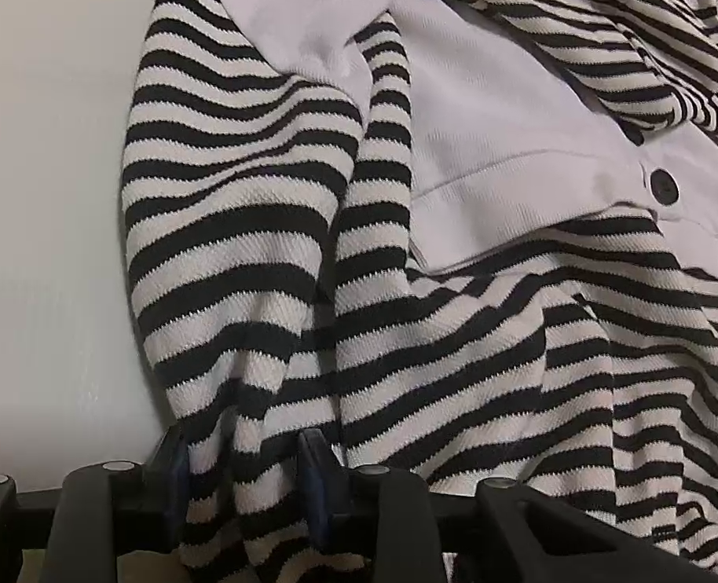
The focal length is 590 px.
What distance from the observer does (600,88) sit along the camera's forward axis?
0.900 feet

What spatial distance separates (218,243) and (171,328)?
0.092 ft

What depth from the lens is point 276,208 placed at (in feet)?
0.548

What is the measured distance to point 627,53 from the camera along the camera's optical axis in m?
0.276

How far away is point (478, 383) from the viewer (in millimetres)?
183

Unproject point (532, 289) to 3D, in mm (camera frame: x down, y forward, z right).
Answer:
(-1, 212, 65)

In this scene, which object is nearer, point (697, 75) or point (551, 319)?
point (551, 319)

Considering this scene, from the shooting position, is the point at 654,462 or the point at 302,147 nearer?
the point at 302,147

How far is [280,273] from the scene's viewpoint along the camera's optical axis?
0.534ft

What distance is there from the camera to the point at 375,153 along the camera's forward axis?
0.611ft

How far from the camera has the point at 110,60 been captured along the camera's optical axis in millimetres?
197

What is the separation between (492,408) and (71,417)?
0.442 feet

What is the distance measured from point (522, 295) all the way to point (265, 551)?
0.124 metres

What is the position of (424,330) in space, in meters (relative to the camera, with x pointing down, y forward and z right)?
(0.012, 0.177, 0.020)

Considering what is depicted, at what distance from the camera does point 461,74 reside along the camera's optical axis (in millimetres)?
254

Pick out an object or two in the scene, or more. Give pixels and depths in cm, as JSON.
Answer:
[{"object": "single dark round button", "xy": [662, 185], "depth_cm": 28.7}]

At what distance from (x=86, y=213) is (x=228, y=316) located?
67mm

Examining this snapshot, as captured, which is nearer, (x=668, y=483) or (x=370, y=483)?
(x=370, y=483)
